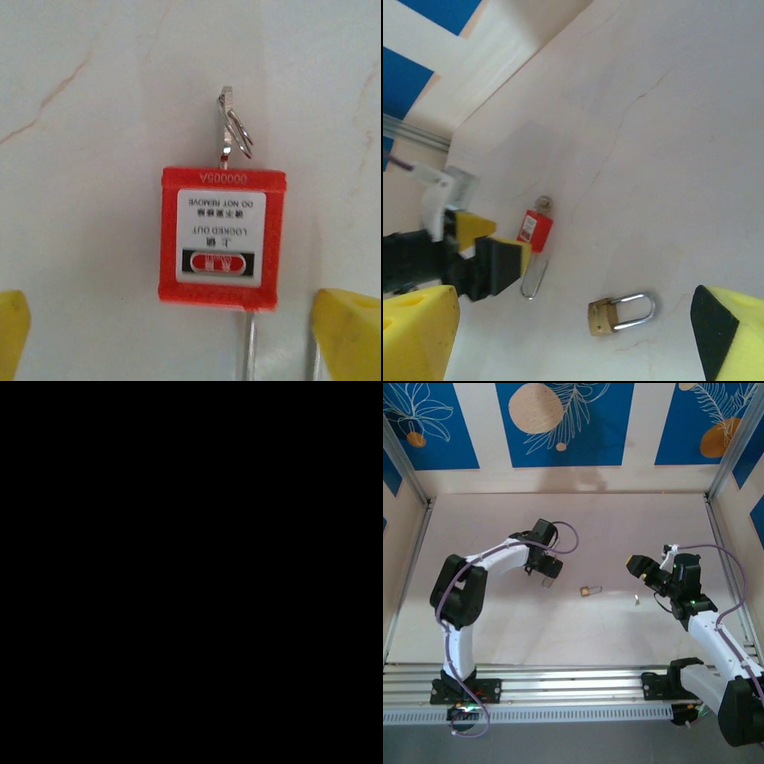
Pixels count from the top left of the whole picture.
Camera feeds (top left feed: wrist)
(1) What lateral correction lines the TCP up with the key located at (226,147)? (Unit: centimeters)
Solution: right 2.0 cm
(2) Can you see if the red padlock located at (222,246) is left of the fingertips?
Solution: no
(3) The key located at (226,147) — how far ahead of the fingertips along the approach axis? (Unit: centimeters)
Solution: about 3.9 cm
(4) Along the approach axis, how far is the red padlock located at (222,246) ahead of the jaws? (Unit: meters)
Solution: about 0.012 m
